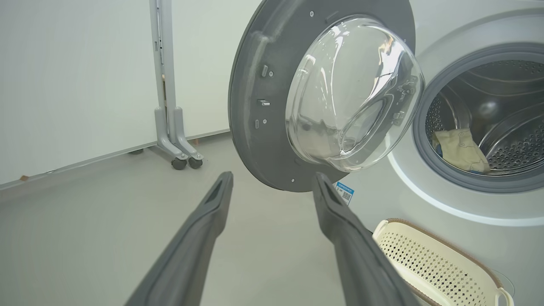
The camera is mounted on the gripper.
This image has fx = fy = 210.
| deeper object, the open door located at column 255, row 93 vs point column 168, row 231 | point column 168, row 231 |
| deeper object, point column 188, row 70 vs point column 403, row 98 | point column 188, row 70 |
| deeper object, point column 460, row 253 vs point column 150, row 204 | point column 150, row 204 |
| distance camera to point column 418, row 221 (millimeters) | 589 |
